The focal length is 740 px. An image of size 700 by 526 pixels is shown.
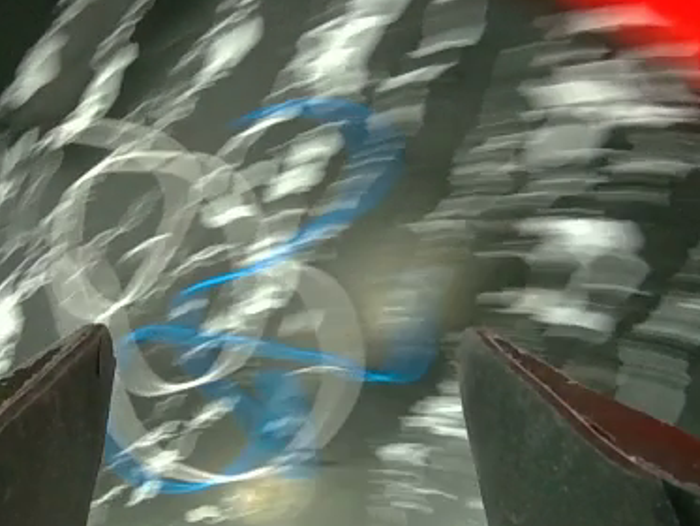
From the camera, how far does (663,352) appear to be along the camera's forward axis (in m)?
0.256

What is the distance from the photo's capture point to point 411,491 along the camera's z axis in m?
0.284

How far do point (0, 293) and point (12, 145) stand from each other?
82 millimetres

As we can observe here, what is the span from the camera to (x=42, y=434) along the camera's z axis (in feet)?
0.342

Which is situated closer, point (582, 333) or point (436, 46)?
point (582, 333)

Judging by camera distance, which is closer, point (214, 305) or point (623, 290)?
point (623, 290)

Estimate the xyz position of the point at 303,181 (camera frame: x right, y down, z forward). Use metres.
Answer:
(-0.021, -0.035, 0.317)

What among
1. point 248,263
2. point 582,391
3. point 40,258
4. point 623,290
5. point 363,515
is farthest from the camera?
point 40,258

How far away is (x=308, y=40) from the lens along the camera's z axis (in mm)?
324

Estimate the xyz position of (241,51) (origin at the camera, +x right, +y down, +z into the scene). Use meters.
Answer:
(-0.051, -0.099, 0.338)

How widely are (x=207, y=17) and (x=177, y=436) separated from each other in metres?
0.198

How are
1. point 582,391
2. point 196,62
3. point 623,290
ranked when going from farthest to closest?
point 196,62 > point 623,290 > point 582,391

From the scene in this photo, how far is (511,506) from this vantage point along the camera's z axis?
0.387 ft

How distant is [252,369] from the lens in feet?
1.039

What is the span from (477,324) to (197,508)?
147mm

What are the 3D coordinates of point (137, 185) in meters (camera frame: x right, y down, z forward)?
(-0.104, -0.038, 0.353)

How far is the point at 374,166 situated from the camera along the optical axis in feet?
1.000

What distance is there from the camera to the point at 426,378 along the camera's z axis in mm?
286

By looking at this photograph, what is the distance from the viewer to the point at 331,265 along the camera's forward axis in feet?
1.009

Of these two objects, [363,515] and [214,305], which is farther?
[214,305]

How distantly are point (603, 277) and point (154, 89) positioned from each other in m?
0.225

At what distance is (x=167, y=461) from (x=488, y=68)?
0.714 feet

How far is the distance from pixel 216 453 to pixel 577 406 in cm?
24.3
